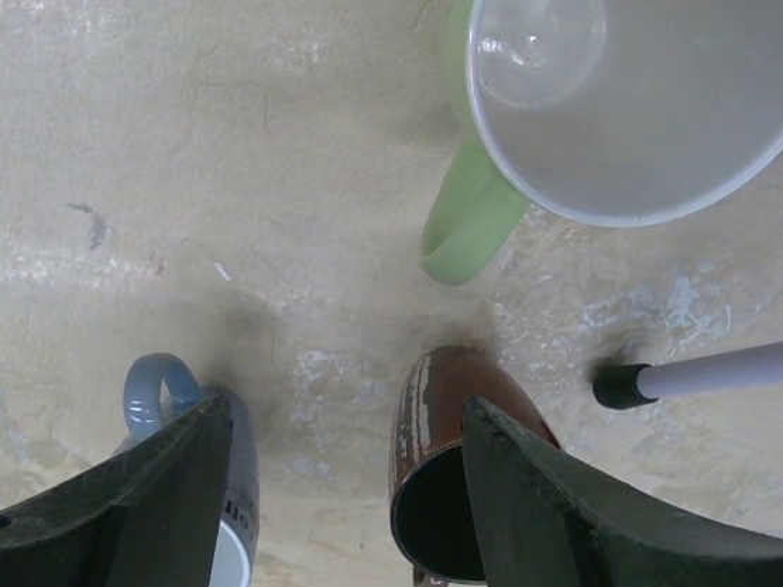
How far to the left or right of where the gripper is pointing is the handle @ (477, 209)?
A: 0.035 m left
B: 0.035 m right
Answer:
B
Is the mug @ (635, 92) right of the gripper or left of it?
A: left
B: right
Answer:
B
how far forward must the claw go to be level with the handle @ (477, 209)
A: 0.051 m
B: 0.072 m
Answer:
A
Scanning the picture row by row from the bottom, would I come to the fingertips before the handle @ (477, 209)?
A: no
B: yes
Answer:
B
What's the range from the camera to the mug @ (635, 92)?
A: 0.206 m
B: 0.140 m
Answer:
A
